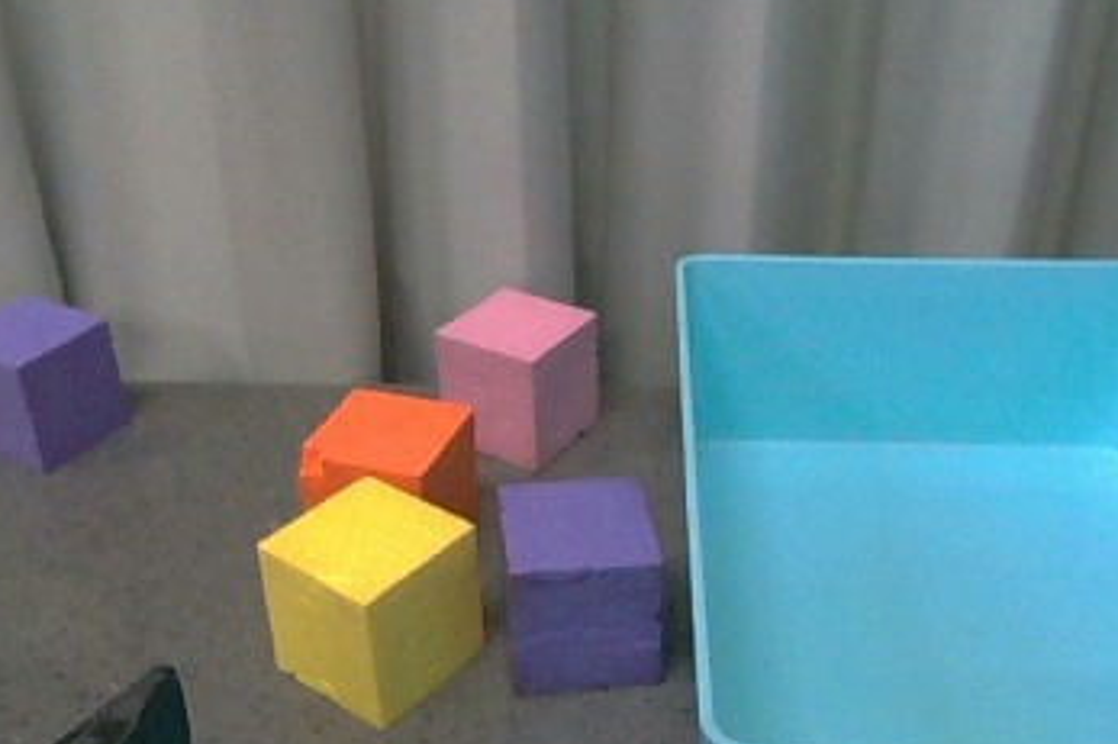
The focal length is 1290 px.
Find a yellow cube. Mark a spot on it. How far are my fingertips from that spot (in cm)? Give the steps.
Where the fingertips would meet: at (686, 703), depth ≈ 10.0 cm
Yellow cube: at (372, 584), depth ≈ 46.3 cm
Forward = object depth - fingertip depth = 46.3 - 10.0 = 36.3 cm
Right of the fingertips ≈ -8.5 cm
Down from the fingertips ≈ 3.9 cm
Total distance = √(forward² + right² + down²) = √(36.3² + (-8.5)² + 3.9²) = 37.5 cm
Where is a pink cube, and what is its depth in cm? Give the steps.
Location: (513, 352)
Edge pixels: (517, 291), (517, 462)
Span in the image = 462 - 291 = 171 px
True span ≈ 9.1 cm
Distance from the camera = focal length × true span / span in the image = 1290 × 9.1 / 171 = 68.6 cm
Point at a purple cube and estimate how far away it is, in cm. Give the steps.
Location: (37, 384)
Edge pixels: (11, 305), (60, 462)
Span in the image = √((60 - 11)² + (462 - 305)²) = 164 px
True span ≈ 8.7 cm
Distance from the camera = focal length × true span / span in the image = 1290 × 8.7 / 164 = 68.4 cm
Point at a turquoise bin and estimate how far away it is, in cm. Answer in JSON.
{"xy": [1016, 513], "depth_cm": 60.5}
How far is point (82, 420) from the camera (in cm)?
65.9
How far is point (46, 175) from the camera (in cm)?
69.3
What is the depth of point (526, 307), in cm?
66.8
